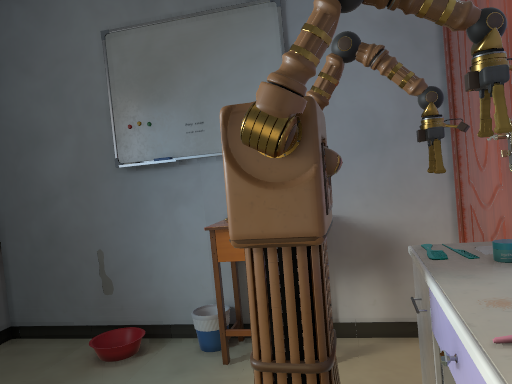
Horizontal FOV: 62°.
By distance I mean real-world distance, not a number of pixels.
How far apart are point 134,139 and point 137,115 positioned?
15.7 cm

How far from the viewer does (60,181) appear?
293.7cm

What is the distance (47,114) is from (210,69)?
122.5 cm

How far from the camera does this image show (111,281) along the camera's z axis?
289.5 centimetres

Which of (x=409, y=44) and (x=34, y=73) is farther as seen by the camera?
(x=34, y=73)

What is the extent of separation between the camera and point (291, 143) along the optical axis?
0.95m

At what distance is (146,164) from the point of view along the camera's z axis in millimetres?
2681

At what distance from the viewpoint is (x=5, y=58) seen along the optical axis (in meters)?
2.98

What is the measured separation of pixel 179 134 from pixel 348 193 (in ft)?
3.67

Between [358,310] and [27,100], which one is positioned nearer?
[358,310]

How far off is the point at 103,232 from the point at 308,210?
2.24 metres

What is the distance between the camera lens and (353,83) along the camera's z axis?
2.44 m

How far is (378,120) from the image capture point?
2.42 metres

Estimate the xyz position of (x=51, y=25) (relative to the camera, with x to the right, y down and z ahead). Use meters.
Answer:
(-1.395, -1.135, 2.878)

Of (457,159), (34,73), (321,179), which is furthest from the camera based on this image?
(34,73)

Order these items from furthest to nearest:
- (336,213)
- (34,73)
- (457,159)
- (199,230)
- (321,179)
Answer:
(34,73) > (199,230) > (336,213) > (457,159) > (321,179)

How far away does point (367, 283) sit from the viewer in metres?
2.50

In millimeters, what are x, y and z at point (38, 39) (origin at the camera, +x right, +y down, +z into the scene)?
(-1499, -1051, 2908)

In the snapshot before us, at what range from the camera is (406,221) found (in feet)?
7.95

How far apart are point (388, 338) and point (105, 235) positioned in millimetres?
1932

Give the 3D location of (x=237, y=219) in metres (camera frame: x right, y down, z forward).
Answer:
(-0.045, 0.066, 1.020)

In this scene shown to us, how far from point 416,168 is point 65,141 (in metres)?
2.29
